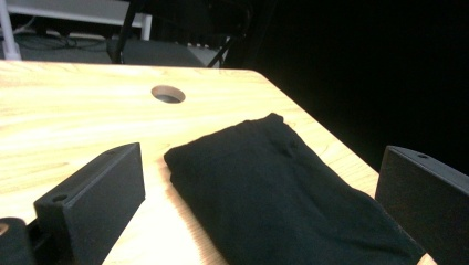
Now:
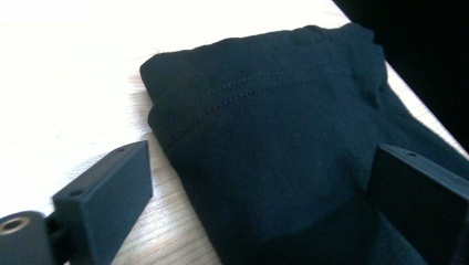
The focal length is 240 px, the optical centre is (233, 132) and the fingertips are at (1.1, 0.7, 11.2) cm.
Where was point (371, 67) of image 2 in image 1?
[282, 137]
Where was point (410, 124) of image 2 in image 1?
[309, 162]
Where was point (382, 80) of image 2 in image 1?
[290, 141]
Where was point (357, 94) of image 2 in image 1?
[276, 151]
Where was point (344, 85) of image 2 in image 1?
[264, 148]
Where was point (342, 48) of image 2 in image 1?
[262, 129]
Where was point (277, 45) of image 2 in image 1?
[227, 135]
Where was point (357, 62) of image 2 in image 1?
[273, 135]
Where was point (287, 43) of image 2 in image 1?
[232, 133]
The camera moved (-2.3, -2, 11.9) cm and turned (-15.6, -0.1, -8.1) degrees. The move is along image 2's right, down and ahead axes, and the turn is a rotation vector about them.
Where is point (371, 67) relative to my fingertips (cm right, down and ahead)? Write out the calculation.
In image 1: (282, 137)
Lens distortion: small
Without the rotation = (282, 137) rotated by (15.6, 0.1, 8.1) degrees = (287, 78)
Disparity in x = 287 - 371 = -84 px
Pixels from centre = 287 - 233 = 54 px
Depth = (focal length * move right - pixels from centre * move ahead) / disparity = (240 * (-2.3) - 54 * 11.9) / (-84) = (-552 - 642.6) / (-84) = -1194.6 / (-84) = 14.2 cm
Right of the camera = (x - centre x) * depth / focal length = (371 - 233) * 14.2 / 240 = 8.2 cm
Down from the camera = (y - centre y) * depth / focal length = (67 - 132) * 14.2 / 240 = -3.8 cm
Offset = (right, down, depth) - fingertips = (8.2, -3.8, 14.2) - (1.1, 0.7, 11.2) = (7.1, -4.5, 3.0) cm
Between the fingers? no
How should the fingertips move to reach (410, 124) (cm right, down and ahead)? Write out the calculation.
In image 1: (309, 162)
Lens distortion: small
Without the rotation = (309, 162) rotated by (15.6, 0.1, 8.1) degrees = (309, 107)
Disparity in x = 309 - 410 = -101 px
Pixels from centre = 309 - 233 = 76 px
Depth = (focal length * move right - pixels from centre * move ahead) / disparity = (240 * (-2.3) - 76 * 11.9) / (-101) = (-552 - 904.4) / (-101) = -1456.4 / (-101) = 14.4 cm
Right of the camera = (x - centre x) * depth / focal length = (410 - 233) * 14.4 / 240 = 10.6 cm
Down from the camera = (y - centre y) * depth / focal length = (124 - 132) * 14.4 / 240 = -0.5 cm
Offset = (right, down, depth) - fingertips = (10.6, -0.5, 14.4) - (1.1, 0.7, 11.2) = (9.5, -1.2, 3.2) cm
Between the fingers? no
